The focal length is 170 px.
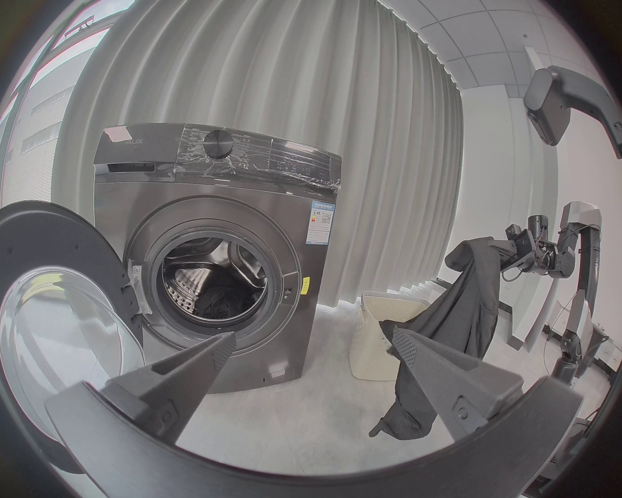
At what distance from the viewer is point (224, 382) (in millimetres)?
445

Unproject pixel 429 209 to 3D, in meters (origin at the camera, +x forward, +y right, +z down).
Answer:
(1.428, 1.165, -0.387)

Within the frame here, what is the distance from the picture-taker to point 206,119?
53.1cm

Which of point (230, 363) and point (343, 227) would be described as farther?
point (343, 227)

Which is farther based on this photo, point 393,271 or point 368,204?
point 393,271

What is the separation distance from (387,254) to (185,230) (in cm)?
134.0

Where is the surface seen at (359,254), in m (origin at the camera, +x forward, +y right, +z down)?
(1.151, 0.335, 0.038)

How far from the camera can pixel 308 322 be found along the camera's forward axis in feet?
1.67

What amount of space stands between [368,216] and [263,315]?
2.993 feet

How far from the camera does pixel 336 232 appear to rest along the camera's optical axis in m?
1.05

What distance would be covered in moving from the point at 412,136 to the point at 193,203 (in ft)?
4.97

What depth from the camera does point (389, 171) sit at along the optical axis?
1.03m

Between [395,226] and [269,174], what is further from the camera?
[395,226]

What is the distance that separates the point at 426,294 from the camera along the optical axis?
1625 mm

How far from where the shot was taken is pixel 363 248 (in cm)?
114.2

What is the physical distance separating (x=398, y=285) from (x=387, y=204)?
85.9 cm

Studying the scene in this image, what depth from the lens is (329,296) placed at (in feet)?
3.80

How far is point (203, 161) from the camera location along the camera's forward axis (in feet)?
0.87

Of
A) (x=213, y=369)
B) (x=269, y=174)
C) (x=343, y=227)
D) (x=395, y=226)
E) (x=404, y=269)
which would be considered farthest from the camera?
(x=404, y=269)

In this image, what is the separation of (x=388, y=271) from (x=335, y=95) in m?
1.34

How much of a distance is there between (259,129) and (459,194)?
2410mm

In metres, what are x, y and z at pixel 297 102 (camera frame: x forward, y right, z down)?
(0.664, -0.066, -0.718)

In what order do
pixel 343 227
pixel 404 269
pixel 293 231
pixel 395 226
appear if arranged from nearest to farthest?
1. pixel 293 231
2. pixel 343 227
3. pixel 395 226
4. pixel 404 269
